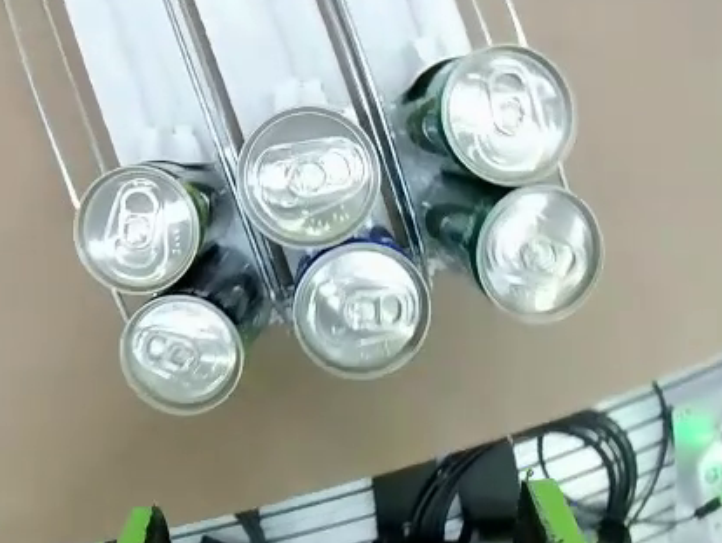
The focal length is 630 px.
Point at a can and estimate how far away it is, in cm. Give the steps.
Location: (307, 170)
Edges: (238, 177), (379, 177)
Size in pixels = 379 - 238 = 141 px
True size ≈ 5.0 cm
Depth = focal length × true size / size in pixels = 630 × 5.0 / 141 = 22.3 cm
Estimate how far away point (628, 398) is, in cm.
55.3
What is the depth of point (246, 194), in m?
0.223
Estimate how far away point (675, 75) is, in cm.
33.3
